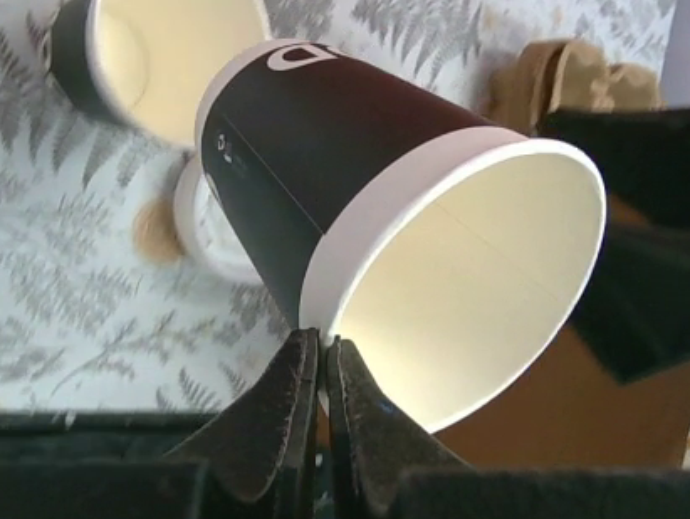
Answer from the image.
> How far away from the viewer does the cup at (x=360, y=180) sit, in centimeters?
14.4 centimeters
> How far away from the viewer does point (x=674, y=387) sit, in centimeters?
35.8 centimeters
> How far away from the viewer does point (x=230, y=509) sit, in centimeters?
4.1 centimeters
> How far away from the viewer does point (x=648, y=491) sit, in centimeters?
3.3 centimeters
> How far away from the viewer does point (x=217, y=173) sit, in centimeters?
19.7 centimeters
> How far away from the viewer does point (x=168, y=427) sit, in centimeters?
43.1 centimeters
